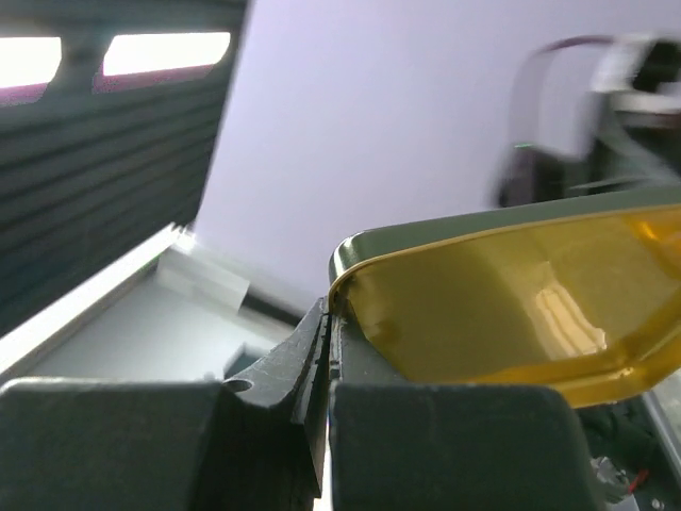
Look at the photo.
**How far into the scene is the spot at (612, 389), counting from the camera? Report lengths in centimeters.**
20.0cm.

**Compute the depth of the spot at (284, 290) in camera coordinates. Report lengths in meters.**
0.992m.

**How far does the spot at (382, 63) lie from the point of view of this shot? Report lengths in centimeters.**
71.9cm.

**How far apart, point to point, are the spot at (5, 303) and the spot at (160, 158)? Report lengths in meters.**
1.227m.

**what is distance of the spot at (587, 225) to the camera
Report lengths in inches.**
5.6in.

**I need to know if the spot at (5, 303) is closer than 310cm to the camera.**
Yes.

